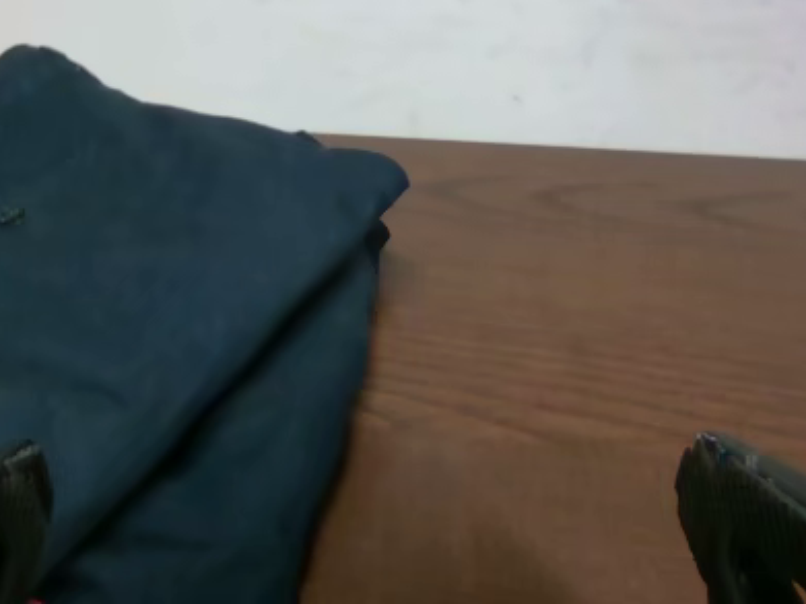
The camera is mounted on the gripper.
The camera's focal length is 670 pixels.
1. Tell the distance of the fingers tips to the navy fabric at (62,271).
20.7 cm
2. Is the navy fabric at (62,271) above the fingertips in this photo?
yes
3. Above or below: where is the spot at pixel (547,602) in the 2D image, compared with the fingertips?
below
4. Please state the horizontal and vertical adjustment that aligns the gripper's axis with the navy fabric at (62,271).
11.9 cm to the left, 5.6 cm down
